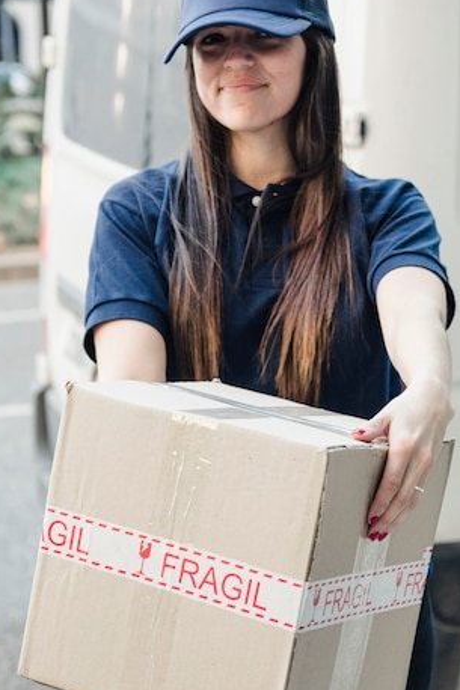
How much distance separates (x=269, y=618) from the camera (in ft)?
4.87

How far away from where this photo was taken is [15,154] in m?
11.2

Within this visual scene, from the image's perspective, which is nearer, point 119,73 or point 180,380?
point 180,380

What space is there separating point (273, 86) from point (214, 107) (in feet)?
0.28

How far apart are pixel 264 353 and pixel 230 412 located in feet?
0.92

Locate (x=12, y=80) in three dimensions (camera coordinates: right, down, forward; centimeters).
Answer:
(-197, -241, 1249)

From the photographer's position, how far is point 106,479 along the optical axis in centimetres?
157

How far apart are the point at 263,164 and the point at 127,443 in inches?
20.8

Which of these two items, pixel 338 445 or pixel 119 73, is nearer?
pixel 338 445

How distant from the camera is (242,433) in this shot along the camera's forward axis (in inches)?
58.4

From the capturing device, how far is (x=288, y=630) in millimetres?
1473

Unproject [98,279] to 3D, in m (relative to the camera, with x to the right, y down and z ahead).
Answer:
(-0.17, -0.09, 1.83)

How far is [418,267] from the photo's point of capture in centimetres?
177

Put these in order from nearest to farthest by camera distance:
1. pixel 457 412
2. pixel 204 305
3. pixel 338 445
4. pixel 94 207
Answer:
pixel 338 445 < pixel 204 305 < pixel 457 412 < pixel 94 207

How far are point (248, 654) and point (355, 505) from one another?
0.20m

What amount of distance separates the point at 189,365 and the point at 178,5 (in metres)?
1.46

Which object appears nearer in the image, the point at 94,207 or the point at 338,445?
the point at 338,445

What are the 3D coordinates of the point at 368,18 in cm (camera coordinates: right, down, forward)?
(25, -58, 245)

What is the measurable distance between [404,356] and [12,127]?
32.3 feet

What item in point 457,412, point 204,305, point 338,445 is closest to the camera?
point 338,445

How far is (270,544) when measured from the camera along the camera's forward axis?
1.48 m

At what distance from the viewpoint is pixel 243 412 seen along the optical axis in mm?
1572

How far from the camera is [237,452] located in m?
1.49
